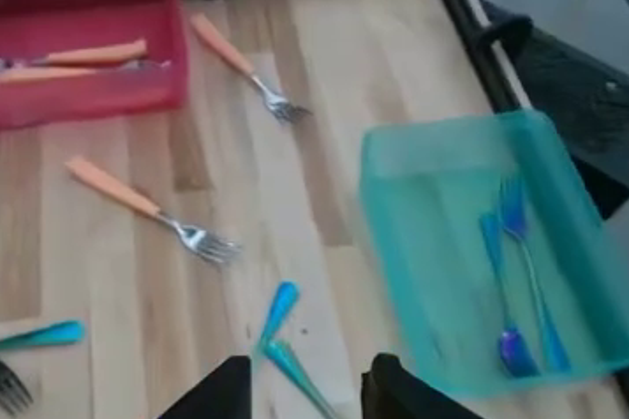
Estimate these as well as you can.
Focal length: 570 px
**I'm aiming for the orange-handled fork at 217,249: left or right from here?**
left

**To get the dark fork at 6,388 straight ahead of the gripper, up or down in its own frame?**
down

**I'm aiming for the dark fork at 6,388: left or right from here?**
left

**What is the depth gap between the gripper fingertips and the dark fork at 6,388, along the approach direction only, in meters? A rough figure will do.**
0.32

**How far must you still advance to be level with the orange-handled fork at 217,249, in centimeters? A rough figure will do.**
42

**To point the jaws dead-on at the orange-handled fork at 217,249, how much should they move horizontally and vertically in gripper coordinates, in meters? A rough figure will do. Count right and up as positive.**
-0.04, -0.10

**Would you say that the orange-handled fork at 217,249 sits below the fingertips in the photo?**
no

